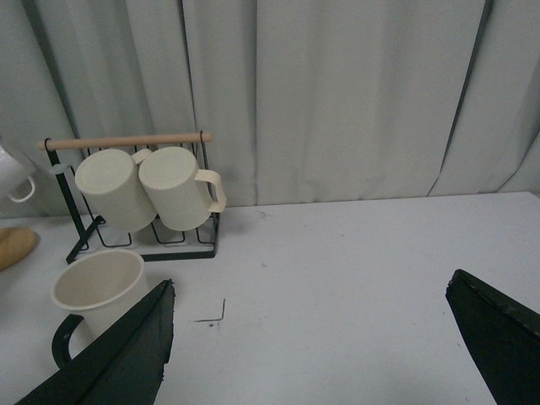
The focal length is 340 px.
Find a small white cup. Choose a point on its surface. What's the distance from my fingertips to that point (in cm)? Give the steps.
Where the fingertips would meet: at (296, 282), depth ≈ 10.0 cm
Small white cup: at (102, 284), depth ≈ 41.2 cm
Forward = object depth - fingertip depth = 41.2 - 10.0 = 31.2 cm
Right of the fingertips ≈ -21.5 cm
Down from the fingertips ≈ 7.4 cm
Distance = sqrt(forward^2 + right^2 + down^2) = sqrt(31.2^2 + (-21.5)^2 + 7.4^2) = 38.6 cm
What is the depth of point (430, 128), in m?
0.576
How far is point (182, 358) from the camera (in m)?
0.382
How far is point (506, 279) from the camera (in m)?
0.485
